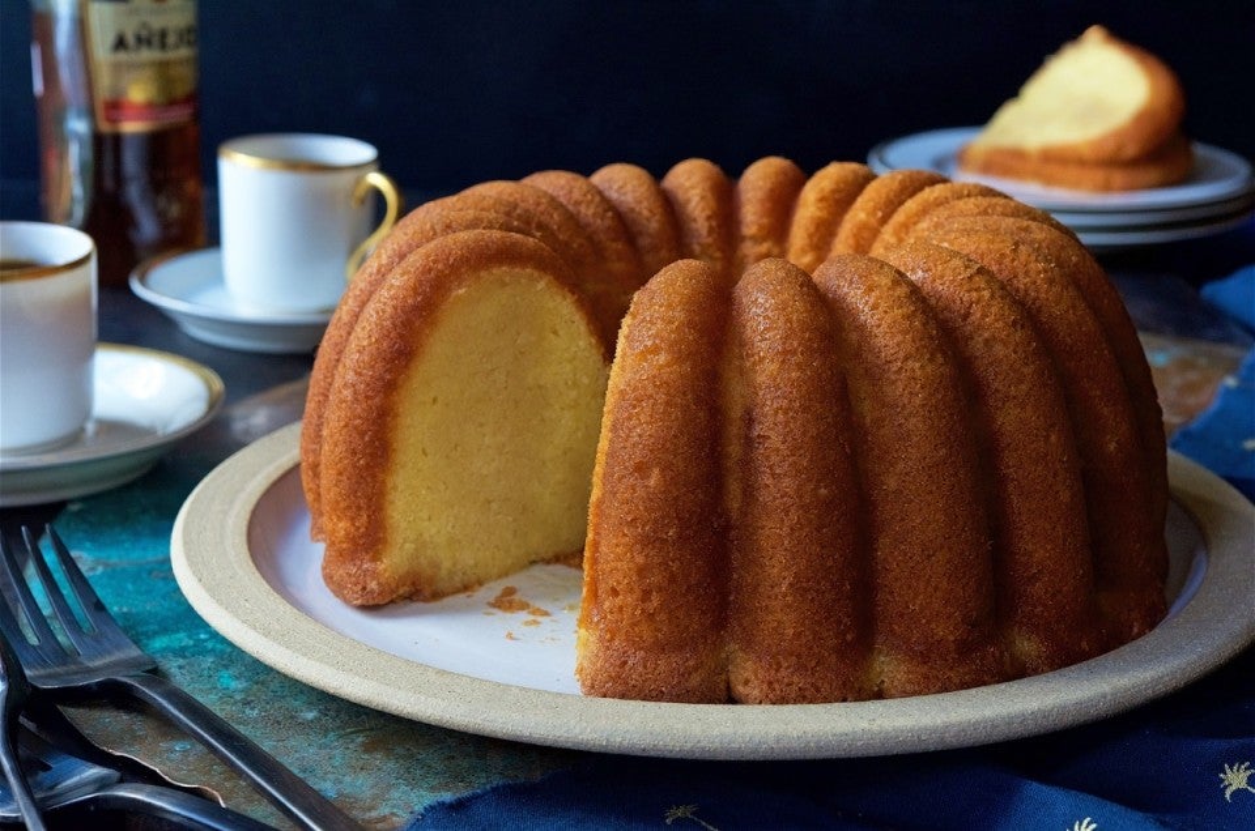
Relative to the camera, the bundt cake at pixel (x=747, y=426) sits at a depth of 0.67 meters.
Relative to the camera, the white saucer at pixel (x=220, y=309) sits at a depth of 0.96 meters.
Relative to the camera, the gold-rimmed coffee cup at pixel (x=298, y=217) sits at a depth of 0.96 meters.
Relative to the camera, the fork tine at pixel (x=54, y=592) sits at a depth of 0.71 meters.
